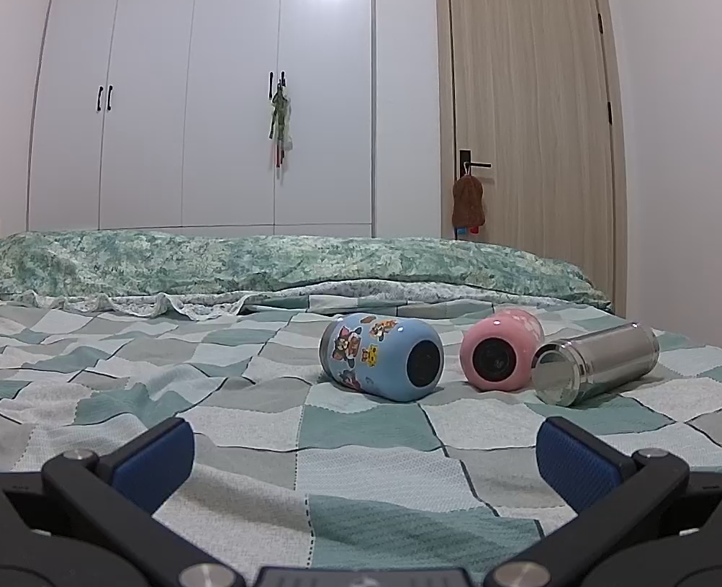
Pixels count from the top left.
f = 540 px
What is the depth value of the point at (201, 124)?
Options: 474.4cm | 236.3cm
236.3cm
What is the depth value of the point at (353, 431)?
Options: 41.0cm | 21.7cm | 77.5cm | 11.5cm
41.0cm
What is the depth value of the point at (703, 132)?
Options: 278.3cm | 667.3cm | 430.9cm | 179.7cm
179.7cm
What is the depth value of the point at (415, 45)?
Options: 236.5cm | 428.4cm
236.5cm
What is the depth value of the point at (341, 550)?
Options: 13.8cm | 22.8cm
22.8cm
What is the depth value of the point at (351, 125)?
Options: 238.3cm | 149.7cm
238.3cm
